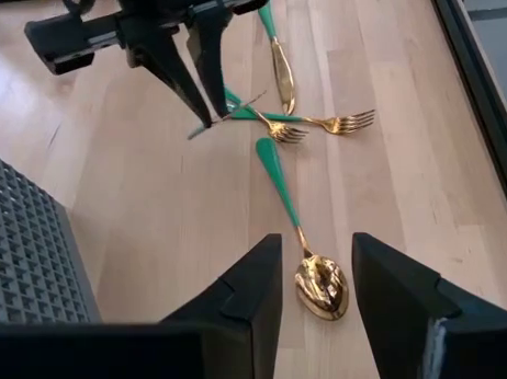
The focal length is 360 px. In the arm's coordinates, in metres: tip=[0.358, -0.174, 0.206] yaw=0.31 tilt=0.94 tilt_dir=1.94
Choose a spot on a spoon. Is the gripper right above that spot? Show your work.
Spoon: pixel (319, 285)
Going straight down, the gripper lands at: (318, 357)
Error right in the image ~ 0.004 m
Error up in the image ~ 0.051 m
Image right, in the arm's axes = (cos(yaw), sin(yaw)) = (cos(0.31), sin(0.31)) = (0.952, 0.305)
Image up, in the arm's axes = (-sin(yaw), cos(yaw)) = (-0.305, 0.952)
Move = error right * image right + error up * image up = 0.004 * (0.952, 0.305) + 0.051 * (-0.305, 0.952) = (-0.012, 0.050) m
Target = tip + move = (0.358, -0.174) + (-0.012, 0.050) = (0.346, -0.124) m
Distance to move = sqrt((-0.012)**2 + 0.050**2) = 0.051 m
Lined up (within 0.02 m)? 0.051 >= 0.02, so no
